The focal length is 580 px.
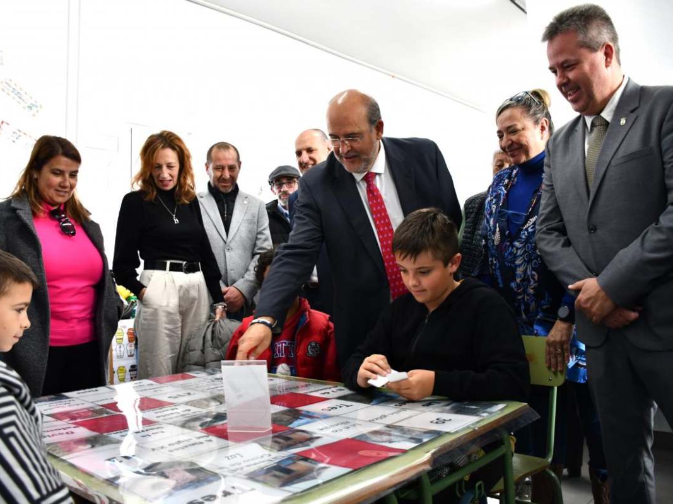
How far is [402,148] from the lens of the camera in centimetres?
211

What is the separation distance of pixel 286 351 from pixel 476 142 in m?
6.44

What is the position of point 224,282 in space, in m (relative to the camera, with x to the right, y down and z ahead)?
(-0.62, 0.17, 3.21)

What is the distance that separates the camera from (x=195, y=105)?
14.1 ft

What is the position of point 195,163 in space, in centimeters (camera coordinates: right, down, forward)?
(-104, -65, 428)

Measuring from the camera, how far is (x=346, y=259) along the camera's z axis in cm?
200

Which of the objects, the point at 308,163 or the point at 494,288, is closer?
the point at 494,288

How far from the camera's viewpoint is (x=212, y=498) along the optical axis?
821 mm

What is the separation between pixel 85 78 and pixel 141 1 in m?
0.72

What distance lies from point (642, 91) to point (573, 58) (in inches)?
8.6

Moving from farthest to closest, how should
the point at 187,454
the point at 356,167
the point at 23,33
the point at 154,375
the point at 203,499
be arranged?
the point at 23,33 → the point at 154,375 → the point at 356,167 → the point at 187,454 → the point at 203,499

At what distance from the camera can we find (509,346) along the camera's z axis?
4.94 feet

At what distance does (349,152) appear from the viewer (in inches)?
76.9

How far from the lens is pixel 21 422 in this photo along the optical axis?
60cm

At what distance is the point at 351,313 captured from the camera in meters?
1.98

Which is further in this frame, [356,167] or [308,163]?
[308,163]

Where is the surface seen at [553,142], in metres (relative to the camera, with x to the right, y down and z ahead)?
(0.70, -0.36, 1.90)

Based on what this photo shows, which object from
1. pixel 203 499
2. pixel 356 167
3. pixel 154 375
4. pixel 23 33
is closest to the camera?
pixel 203 499

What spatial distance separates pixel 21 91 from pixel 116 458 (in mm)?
3031

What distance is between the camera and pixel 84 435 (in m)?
1.19

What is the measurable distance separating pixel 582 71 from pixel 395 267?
816 mm

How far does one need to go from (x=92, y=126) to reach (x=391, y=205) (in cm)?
245

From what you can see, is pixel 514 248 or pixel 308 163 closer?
pixel 514 248
